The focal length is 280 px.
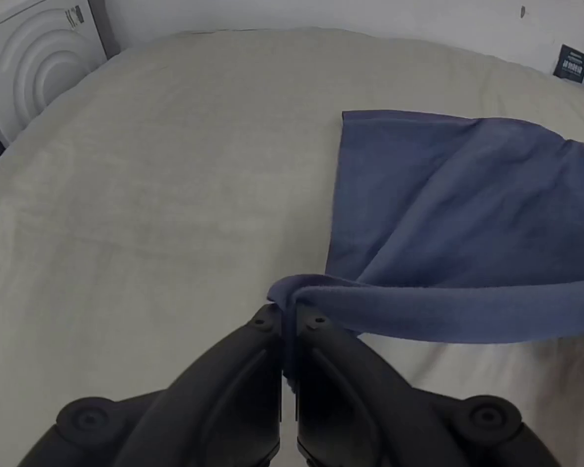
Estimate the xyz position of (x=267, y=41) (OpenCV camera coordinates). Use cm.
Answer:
(-6.4, -50.6, 62.4)

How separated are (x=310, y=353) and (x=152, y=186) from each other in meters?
0.323

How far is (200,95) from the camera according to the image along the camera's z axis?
0.455 m

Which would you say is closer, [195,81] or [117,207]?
[117,207]

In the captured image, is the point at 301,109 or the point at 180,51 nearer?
the point at 301,109

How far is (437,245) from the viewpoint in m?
0.235

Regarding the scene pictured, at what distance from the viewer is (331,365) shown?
0.075 metres

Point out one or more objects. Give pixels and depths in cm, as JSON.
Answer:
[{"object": "shirt", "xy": [480, 200], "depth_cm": 25.5}]

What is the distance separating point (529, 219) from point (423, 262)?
15.6 cm

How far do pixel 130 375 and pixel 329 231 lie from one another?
235mm

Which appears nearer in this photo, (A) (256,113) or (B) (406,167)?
(B) (406,167)

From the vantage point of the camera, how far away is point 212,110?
1.381ft

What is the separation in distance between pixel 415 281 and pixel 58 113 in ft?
2.638

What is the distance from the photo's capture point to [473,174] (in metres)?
0.270

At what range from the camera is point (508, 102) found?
42.8cm

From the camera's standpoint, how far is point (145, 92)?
488mm

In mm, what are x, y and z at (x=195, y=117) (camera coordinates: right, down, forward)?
(-159, -187, 413)

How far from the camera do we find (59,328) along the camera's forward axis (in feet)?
0.734
